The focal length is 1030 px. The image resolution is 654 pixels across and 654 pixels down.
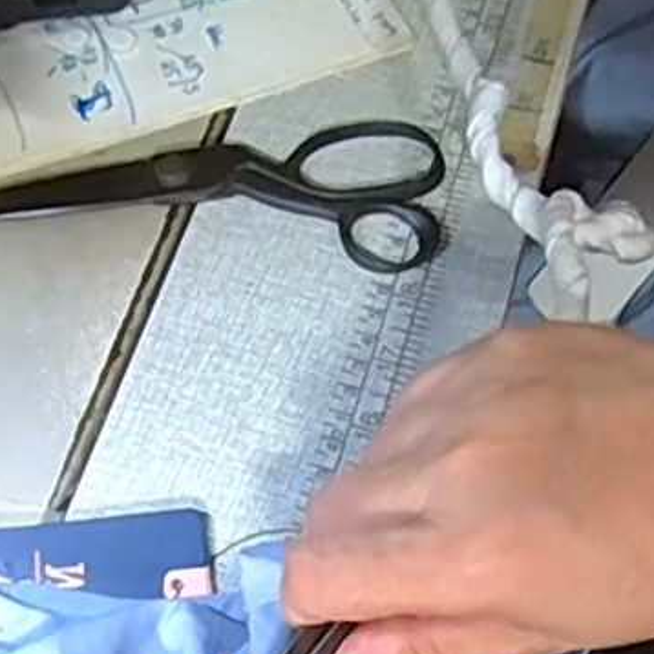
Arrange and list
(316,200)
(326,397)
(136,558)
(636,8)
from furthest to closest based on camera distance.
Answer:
(636,8) → (316,200) → (326,397) → (136,558)

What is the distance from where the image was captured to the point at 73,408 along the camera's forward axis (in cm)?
32.4

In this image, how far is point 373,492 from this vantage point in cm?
23.4

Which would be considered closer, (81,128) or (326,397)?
(326,397)

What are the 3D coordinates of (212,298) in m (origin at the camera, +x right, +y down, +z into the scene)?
(-0.038, -0.009, 0.346)

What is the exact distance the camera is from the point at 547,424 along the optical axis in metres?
0.22

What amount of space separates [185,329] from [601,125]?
12.33 inches

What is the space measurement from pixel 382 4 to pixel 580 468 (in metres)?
0.25

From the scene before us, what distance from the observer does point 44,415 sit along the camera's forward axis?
0.32 m

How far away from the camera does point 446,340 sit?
0.34 m

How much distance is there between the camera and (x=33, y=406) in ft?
1.06

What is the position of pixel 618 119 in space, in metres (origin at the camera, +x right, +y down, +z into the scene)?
(0.150, -0.105, 0.561)

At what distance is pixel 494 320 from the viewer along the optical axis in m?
0.35

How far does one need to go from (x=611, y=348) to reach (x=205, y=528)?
131 mm

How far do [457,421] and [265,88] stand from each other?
202 millimetres

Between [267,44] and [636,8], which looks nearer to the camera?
[267,44]

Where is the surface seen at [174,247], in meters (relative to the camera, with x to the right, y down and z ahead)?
(-0.053, -0.027, 0.360)

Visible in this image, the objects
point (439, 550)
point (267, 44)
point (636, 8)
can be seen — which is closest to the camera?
point (439, 550)

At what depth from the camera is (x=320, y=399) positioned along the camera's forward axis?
12.95 inches

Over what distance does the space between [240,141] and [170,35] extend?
5.9 centimetres

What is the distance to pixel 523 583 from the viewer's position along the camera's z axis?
21.0 cm
